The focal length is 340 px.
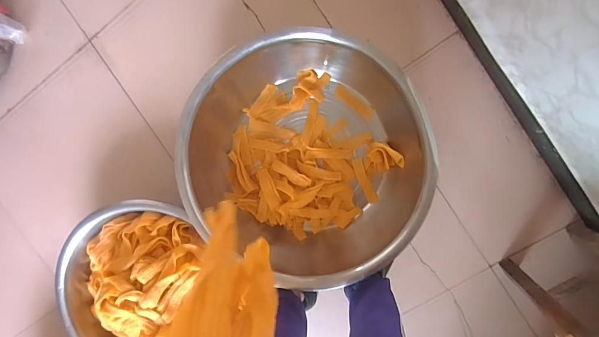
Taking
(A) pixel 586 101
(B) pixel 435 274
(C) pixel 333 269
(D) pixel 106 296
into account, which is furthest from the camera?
(C) pixel 333 269

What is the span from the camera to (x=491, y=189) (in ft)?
3.078

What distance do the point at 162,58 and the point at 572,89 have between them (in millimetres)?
1020

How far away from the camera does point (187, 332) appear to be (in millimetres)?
285

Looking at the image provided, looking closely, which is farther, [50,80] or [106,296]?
[50,80]

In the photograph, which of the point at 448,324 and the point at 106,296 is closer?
the point at 106,296

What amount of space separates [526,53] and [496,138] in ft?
0.912

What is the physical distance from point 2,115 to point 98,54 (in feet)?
1.292

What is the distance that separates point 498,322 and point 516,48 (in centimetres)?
74.8

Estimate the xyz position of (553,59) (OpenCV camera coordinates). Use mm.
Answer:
(487, -209, 632)

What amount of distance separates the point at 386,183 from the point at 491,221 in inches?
12.59

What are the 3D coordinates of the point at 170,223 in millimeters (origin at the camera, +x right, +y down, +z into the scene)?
(-340, 144, 891)

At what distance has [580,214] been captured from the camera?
877 mm

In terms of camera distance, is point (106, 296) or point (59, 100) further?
point (59, 100)

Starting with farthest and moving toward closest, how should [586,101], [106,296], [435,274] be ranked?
1. [435,274]
2. [106,296]
3. [586,101]

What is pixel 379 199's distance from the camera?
3.131 ft

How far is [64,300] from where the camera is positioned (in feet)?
3.192

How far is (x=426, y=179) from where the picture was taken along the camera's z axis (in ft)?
2.531

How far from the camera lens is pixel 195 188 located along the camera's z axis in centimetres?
99.3

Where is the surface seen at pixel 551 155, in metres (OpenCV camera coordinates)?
(0.647, -0.033, 0.854)

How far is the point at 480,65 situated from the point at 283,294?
0.797 meters

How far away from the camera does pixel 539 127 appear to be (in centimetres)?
81.5

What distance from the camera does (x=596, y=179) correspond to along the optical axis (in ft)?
2.442
